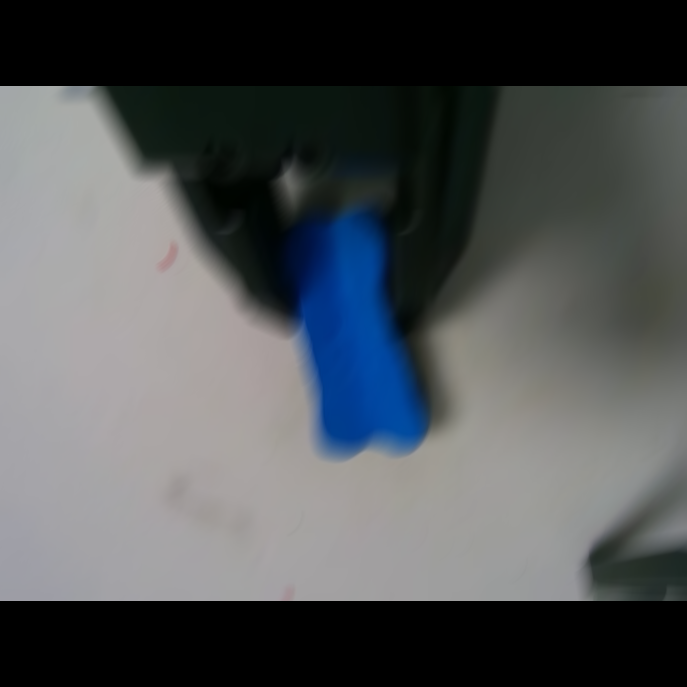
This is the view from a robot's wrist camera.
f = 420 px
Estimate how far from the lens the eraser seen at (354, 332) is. 12.1 cm
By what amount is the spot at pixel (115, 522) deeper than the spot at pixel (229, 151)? 12.3 cm
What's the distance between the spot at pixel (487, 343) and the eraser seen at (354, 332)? 5.5 cm
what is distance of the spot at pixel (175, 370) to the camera 16.7 cm
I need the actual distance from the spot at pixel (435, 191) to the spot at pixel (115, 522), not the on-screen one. 20.2 cm
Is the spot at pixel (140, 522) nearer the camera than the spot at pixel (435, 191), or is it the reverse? the spot at pixel (435, 191)
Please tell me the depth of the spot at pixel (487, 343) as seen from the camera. 14.8 cm
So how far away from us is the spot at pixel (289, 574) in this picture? 18.9 cm
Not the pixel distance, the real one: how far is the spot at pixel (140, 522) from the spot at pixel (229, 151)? 18.3 cm
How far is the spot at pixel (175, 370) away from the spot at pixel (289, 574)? 10.5 cm
